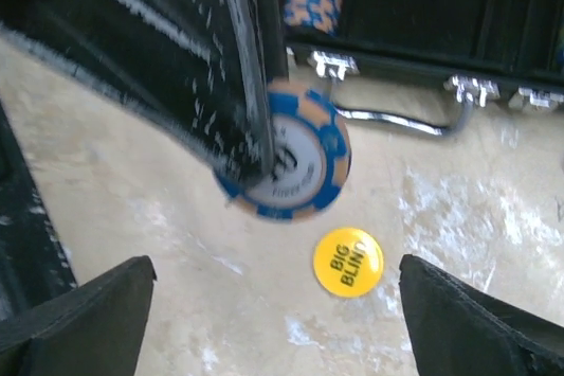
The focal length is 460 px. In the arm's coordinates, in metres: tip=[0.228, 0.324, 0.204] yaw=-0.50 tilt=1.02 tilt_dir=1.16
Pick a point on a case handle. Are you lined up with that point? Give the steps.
Case handle: pixel (473, 91)
Spot straight below the gripper: (312, 298)
Error right in the image ≈ 0.112 m
Error up in the image ≈ 0.133 m
Image right, in the arm's axes = (cos(yaw), sin(yaw)) = (cos(-0.50), sin(-0.50)) = (0.878, -0.479)
Image up, in the arm's axes = (-sin(yaw), cos(yaw)) = (0.479, 0.878)
Move = error right * image right + error up * image up = 0.112 * (0.878, -0.479) + 0.133 * (0.479, 0.878) = (0.162, 0.063) m
New position = tip + move = (0.228, 0.324) + (0.162, 0.063) = (0.390, 0.387) m
Length of the move = sqrt(0.162^2 + 0.063^2) = 0.174 m
Lined up (within 0.02 m)? 0.174 >= 0.02, so no
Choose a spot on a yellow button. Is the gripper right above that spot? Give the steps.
Yellow button: pixel (349, 262)
Spot straight below the gripper: (312, 298)
Error right in the image ≈ 0.027 m
Error up in the image ≈ 0.026 m
Image right, in the arm's axes = (cos(yaw), sin(yaw)) = (cos(-0.50), sin(-0.50)) = (0.878, -0.479)
Image up, in the arm's axes = (-sin(yaw), cos(yaw)) = (0.479, 0.878)
Move = error right * image right + error up * image up = 0.027 * (0.878, -0.479) + 0.026 * (0.479, 0.878) = (0.036, 0.010) m
New position = tip + move = (0.228, 0.324) + (0.036, 0.010) = (0.264, 0.334) m
Length of the move = sqrt(0.036^2 + 0.010^2) = 0.037 m
Lined up (within 0.02 m)? 0.037 >= 0.02, so no
